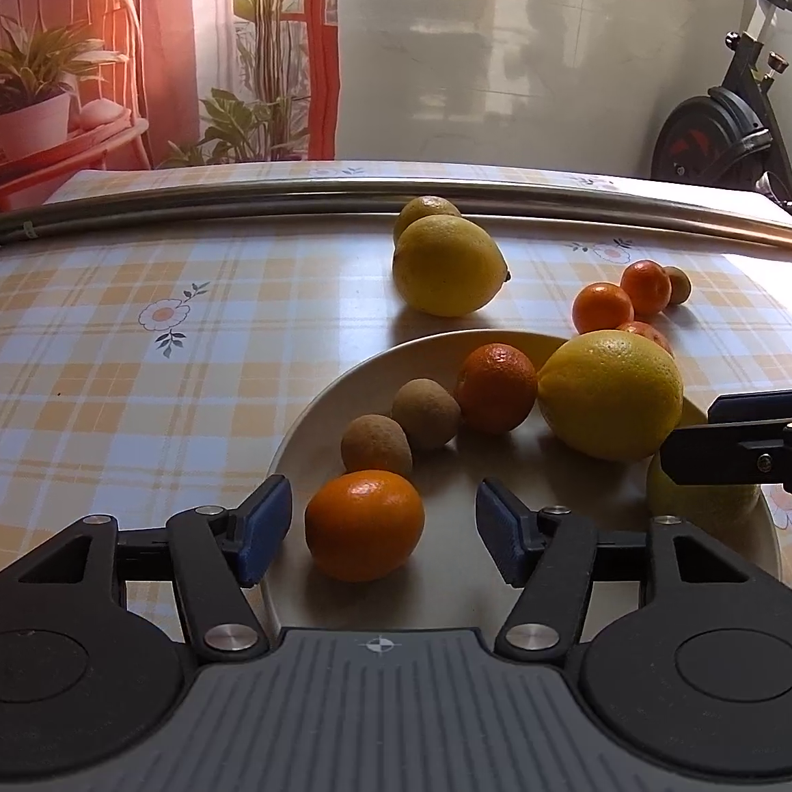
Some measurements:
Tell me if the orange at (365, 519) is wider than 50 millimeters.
No.

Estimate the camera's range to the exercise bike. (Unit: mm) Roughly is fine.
I'd estimate 998 millimeters.

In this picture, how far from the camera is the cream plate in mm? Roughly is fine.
Maybe 166 millimeters.

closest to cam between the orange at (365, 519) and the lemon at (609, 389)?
The orange, it seems.

